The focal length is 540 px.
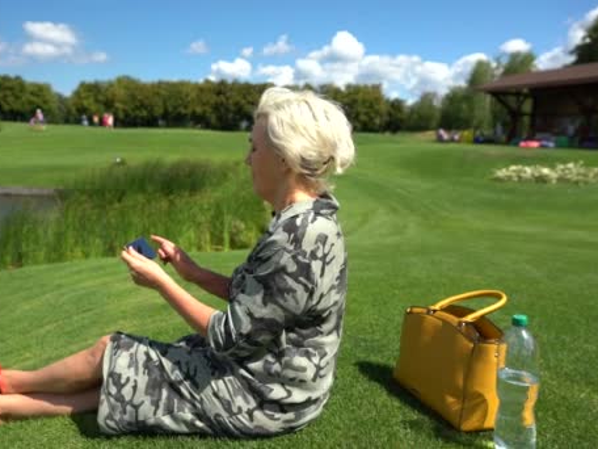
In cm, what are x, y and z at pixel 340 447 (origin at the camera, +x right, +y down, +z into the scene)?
(18, 96, 236)

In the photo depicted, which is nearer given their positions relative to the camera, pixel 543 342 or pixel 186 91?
pixel 543 342

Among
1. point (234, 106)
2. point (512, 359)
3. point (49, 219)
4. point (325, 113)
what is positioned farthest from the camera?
point (234, 106)

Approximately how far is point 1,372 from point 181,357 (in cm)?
101

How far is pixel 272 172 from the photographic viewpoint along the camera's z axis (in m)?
2.17

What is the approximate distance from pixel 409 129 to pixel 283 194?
72.8m

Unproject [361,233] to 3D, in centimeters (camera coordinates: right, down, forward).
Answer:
(121, 16, 1061)

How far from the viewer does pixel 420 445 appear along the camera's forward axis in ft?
7.89

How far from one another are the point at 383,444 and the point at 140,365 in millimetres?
1114

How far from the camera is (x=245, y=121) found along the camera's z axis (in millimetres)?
70750

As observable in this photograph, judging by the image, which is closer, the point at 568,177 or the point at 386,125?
the point at 568,177

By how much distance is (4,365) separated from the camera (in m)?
4.24

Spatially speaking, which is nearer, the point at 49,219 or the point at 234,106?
the point at 49,219

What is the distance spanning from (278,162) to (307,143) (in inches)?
5.9

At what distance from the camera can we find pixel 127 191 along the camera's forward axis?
42.3 feet

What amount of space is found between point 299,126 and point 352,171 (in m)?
21.8

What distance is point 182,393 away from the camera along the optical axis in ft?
7.40

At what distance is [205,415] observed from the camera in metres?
2.24

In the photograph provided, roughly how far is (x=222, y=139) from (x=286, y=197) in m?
36.4

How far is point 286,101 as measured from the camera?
2094 millimetres

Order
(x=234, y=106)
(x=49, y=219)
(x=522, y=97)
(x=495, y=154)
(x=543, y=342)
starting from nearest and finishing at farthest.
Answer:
1. (x=543, y=342)
2. (x=49, y=219)
3. (x=495, y=154)
4. (x=522, y=97)
5. (x=234, y=106)

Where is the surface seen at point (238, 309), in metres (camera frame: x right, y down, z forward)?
(-0.23, 0.31, 2.00)

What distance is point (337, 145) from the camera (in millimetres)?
2101
